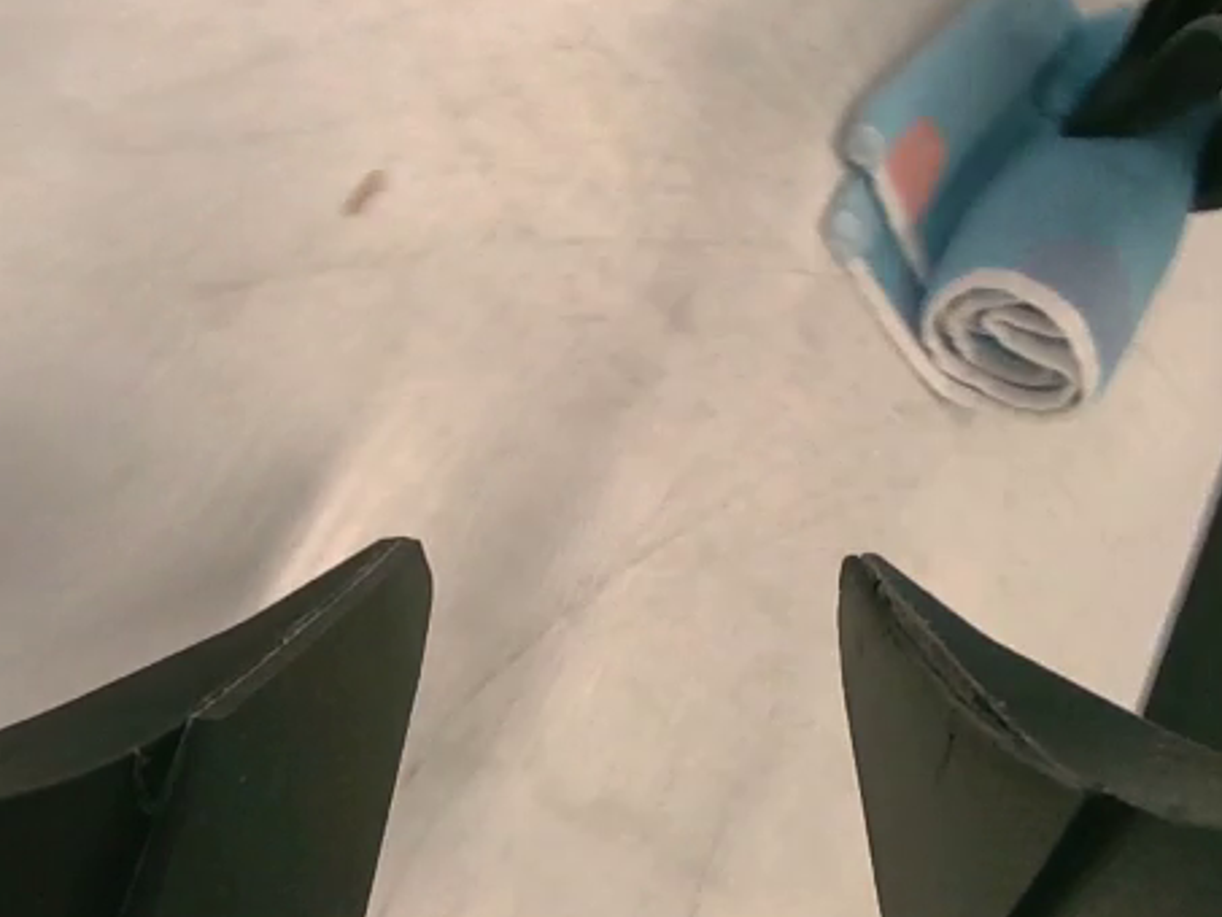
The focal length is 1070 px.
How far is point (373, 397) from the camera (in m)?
0.223
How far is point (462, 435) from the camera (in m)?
0.236
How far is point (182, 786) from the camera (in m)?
0.078
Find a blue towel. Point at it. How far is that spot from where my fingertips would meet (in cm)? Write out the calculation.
Where the fingertips would meet: at (627, 574), depth ≈ 14.9 cm
Blue towel: at (1007, 244), depth ≈ 28.9 cm
Forward = object depth - fingertip depth = 28.9 - 14.9 = 14.0 cm
Right of the fingertips ≈ 9.9 cm
Down from the fingertips ≈ -7.4 cm
Total distance = √(forward² + right² + down²) = √(14.0² + 9.9² + (-7.4)²) = 18.7 cm
